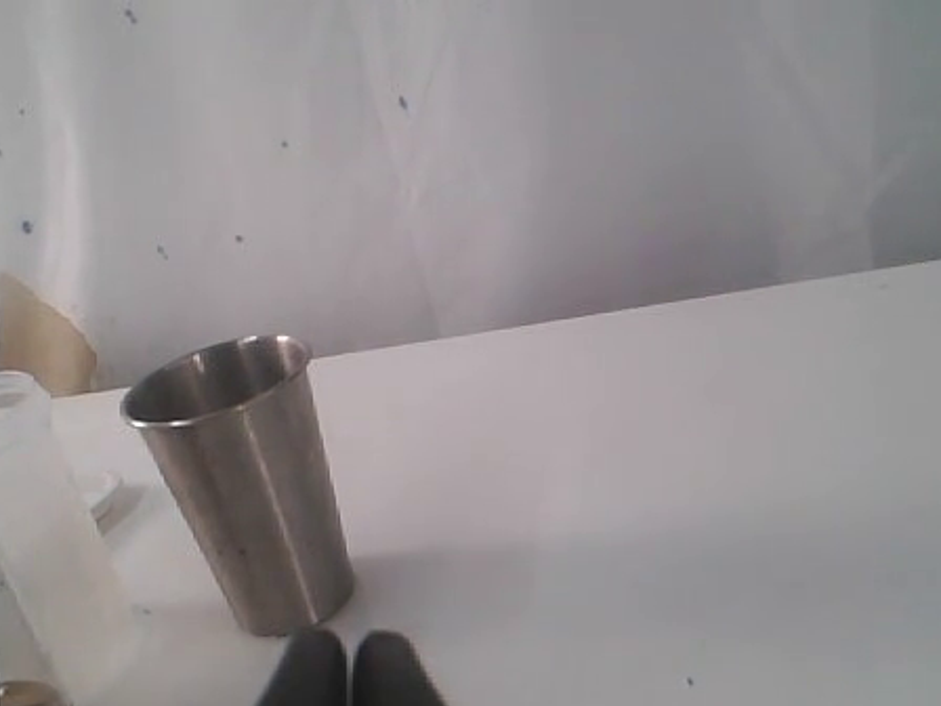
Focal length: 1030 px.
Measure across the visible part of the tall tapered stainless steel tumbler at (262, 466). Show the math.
Real span ≈ 13.7 cm
Edge pixels: (199, 352), (339, 606)
Span in pixels = √((339 − 199)² + (606 − 352)²) = 290 px
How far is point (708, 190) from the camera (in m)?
0.721
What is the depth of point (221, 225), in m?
0.823
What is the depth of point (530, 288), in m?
0.787
